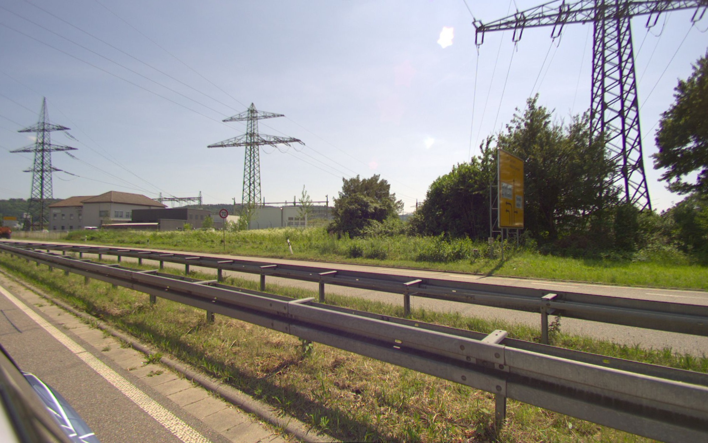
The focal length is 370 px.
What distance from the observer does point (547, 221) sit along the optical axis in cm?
2360

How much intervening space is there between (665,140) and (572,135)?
575 cm

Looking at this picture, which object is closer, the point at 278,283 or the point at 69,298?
the point at 69,298

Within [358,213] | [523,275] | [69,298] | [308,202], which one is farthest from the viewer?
[308,202]

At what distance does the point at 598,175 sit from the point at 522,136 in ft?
15.7

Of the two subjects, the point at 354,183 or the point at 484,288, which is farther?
the point at 354,183

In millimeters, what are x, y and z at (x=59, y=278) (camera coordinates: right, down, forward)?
(-7921, 1554, 10081)

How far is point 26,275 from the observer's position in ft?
36.5

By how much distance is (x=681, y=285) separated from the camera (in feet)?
37.9

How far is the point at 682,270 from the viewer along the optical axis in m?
14.1

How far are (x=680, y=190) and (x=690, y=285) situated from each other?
57.7 feet

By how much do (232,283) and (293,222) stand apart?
34.9 meters

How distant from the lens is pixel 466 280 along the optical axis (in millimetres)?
13132

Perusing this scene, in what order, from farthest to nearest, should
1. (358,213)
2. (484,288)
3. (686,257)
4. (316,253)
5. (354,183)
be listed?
1. (354,183)
2. (358,213)
3. (316,253)
4. (686,257)
5. (484,288)

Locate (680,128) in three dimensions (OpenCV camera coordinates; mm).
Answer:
(18506, -4950, 20497)

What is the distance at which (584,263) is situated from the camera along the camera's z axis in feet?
52.2

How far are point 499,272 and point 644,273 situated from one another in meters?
5.01

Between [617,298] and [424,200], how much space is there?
778 inches

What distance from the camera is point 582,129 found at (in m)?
21.7

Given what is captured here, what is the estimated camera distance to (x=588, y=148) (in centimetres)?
2085

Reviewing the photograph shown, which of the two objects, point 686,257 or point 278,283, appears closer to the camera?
point 278,283

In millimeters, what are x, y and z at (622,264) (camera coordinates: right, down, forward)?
(11983, 1871, 16086)

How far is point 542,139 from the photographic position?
2255 centimetres
